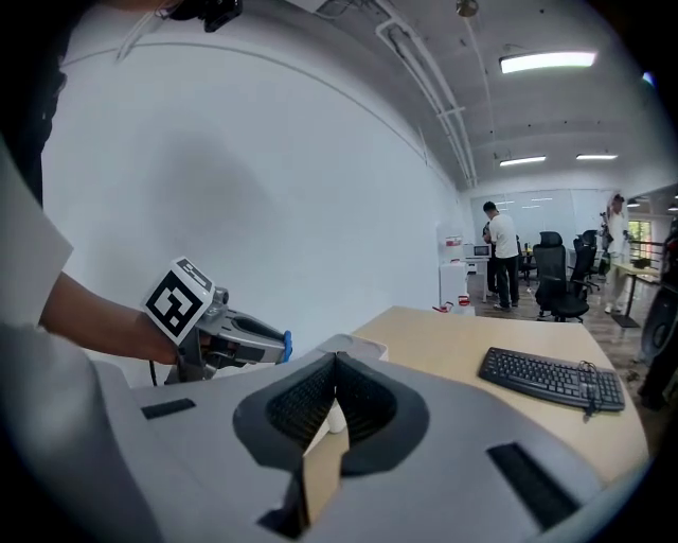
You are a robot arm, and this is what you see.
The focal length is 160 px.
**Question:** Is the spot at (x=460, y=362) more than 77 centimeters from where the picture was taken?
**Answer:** no

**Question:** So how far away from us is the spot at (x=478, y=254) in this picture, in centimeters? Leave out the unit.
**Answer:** 229.6

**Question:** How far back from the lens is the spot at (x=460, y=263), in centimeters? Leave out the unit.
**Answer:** 155.1

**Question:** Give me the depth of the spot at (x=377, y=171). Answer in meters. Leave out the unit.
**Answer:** 0.875

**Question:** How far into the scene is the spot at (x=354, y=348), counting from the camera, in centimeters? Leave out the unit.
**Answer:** 44.2

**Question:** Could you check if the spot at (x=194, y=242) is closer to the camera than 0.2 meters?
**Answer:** no

